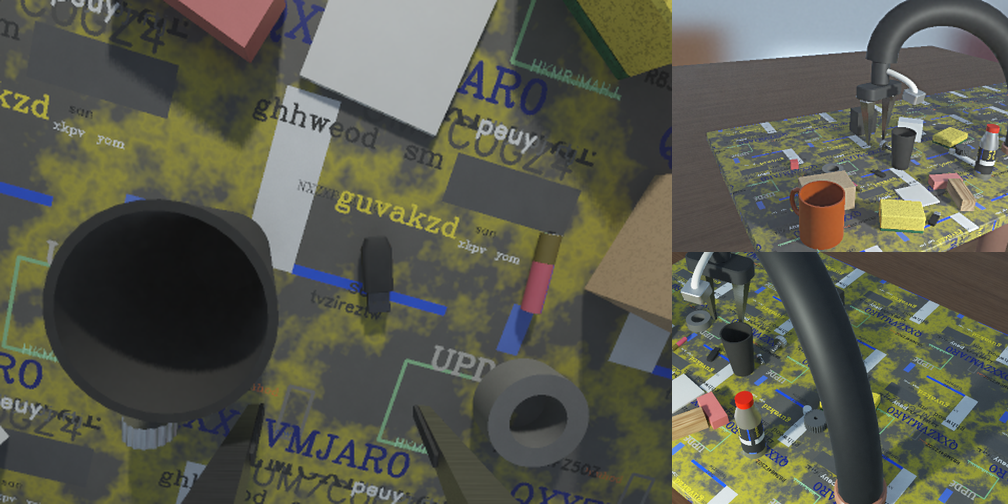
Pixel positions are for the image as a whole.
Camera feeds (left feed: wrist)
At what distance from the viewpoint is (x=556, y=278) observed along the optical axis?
8.88 inches

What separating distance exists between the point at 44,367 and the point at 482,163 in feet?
0.878

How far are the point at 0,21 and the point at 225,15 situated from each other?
0.116 m

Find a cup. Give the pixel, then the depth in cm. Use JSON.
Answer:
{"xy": [163, 308], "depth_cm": 15.7}

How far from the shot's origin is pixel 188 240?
0.629ft

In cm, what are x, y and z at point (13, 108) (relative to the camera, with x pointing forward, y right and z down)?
(18.2, -16.3, -7.3)

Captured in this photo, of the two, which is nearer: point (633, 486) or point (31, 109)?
point (31, 109)

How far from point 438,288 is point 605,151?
114mm

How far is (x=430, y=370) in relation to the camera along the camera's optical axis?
22.8cm

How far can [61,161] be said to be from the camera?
0.618ft

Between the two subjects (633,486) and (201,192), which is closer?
(201,192)

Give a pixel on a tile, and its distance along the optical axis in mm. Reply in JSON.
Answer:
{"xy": [396, 53], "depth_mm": 193}

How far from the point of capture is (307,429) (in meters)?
0.227

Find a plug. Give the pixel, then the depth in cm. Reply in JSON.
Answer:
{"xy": [376, 274], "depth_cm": 20.4}

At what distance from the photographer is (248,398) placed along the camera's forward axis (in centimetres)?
22.0

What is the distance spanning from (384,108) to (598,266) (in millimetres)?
149

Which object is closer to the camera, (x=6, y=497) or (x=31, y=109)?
(x=31, y=109)

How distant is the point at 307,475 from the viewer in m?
0.232

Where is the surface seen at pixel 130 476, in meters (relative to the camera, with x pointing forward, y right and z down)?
(0.222, -0.124, 0.135)

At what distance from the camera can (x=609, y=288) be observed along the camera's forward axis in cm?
21.2

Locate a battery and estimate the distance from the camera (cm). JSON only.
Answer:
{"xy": [541, 271], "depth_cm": 21.4}
